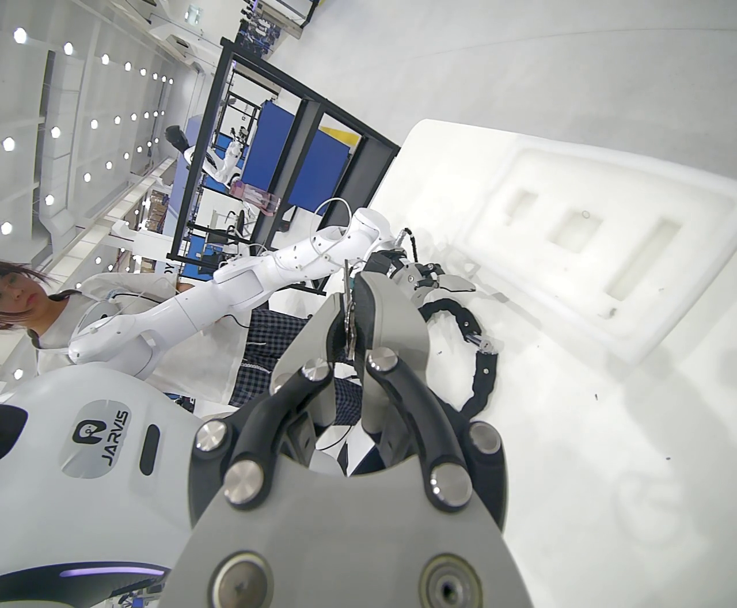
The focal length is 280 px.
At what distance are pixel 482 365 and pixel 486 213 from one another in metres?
0.251

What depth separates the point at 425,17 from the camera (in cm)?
194.3

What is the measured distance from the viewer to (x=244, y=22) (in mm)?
4339

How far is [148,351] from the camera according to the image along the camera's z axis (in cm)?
54.6

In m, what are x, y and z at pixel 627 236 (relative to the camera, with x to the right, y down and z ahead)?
(0.314, -0.061, 0.296)

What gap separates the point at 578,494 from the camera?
29.8 centimetres

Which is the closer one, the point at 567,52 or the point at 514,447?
the point at 514,447

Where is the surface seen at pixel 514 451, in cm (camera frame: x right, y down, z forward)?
(22.1, 23.0, 37.1)

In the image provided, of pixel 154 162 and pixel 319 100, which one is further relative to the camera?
pixel 154 162

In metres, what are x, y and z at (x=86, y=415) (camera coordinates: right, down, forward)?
(-0.339, 0.159, 0.318)

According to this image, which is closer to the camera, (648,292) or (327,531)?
(327,531)

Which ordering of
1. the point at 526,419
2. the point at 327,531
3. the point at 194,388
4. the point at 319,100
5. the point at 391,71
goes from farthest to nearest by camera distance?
the point at 391,71, the point at 319,100, the point at 194,388, the point at 526,419, the point at 327,531

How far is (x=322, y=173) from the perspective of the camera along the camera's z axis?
2.110 meters

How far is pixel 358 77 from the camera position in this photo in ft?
8.591

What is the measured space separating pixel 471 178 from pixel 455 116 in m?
1.244

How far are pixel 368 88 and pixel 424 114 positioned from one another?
1.016 m

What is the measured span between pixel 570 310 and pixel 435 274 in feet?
0.626

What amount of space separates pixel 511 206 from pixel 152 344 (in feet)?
2.351

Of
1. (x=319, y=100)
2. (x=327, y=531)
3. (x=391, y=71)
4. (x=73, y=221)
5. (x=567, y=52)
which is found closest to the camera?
(x=327, y=531)

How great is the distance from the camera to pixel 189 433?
427 mm

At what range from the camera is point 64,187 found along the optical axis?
422.6 centimetres

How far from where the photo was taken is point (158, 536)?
301 mm

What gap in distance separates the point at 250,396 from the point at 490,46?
205.6 cm
